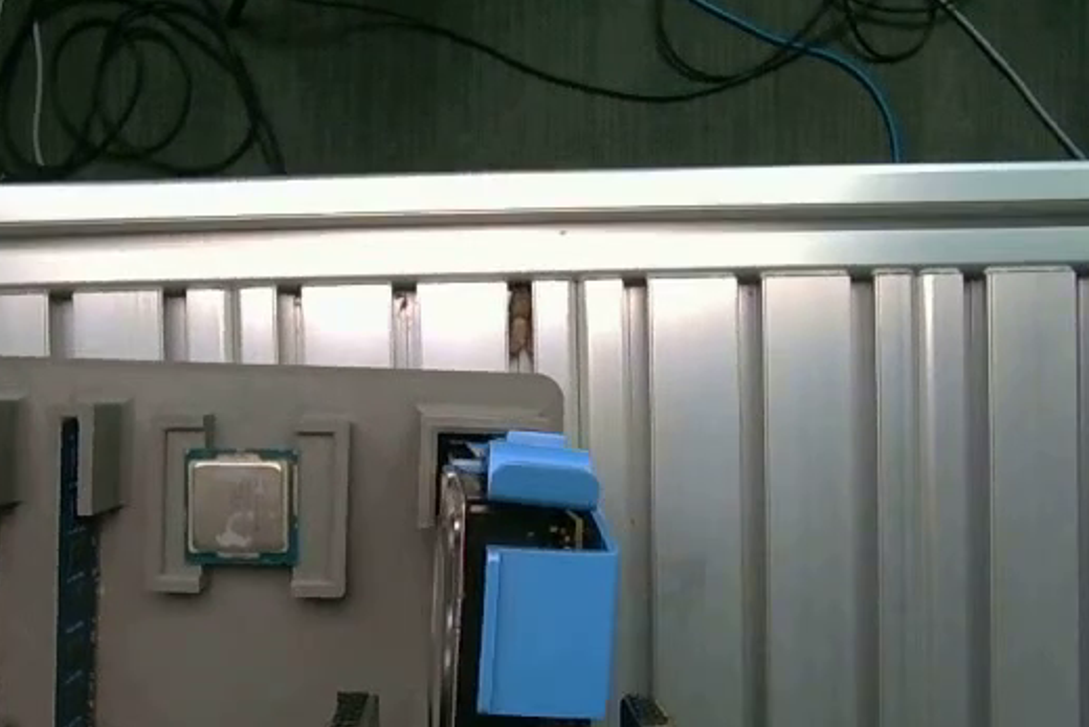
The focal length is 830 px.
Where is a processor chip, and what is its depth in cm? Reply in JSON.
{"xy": [241, 508], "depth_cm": 26.8}
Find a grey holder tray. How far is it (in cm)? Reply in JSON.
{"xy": [256, 681], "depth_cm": 28.0}
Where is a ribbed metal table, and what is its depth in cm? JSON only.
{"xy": [874, 526], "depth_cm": 29.0}
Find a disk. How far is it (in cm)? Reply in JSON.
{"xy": [507, 619], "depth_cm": 12.6}
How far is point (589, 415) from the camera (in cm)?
28.9
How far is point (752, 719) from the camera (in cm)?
29.0
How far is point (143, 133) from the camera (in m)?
1.121
